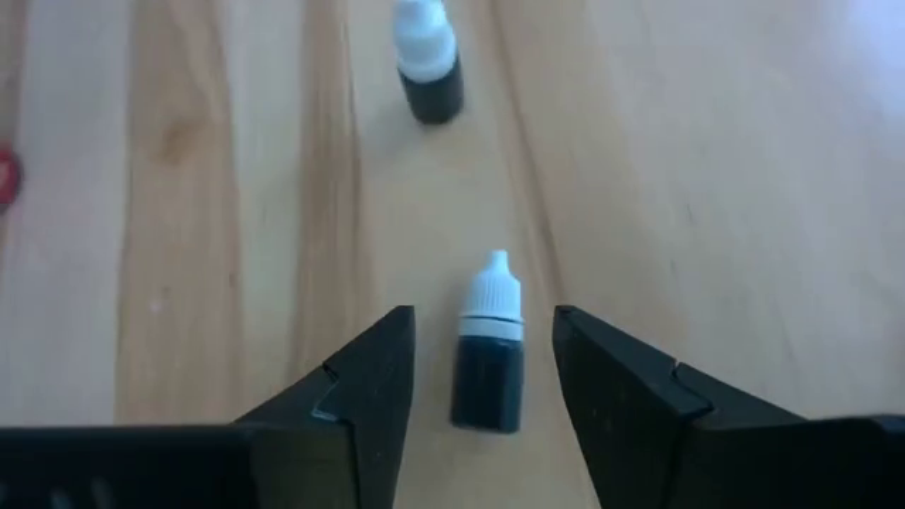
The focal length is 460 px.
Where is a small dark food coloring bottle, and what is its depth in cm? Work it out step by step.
Location: (488, 381)
Opposite edges: (484, 429), (497, 250)
Size in pixels = √((497 − 484)² + (429 − 250)²) = 179 px
True size ≈ 5.1 cm
Distance = focal length × true size / size in pixels = 460 × 5.1 / 179 = 13.1 cm
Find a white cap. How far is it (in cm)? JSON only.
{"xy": [422, 30], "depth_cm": 12.1}
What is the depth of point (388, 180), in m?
0.154
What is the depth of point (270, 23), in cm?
17.6
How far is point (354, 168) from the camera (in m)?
0.156
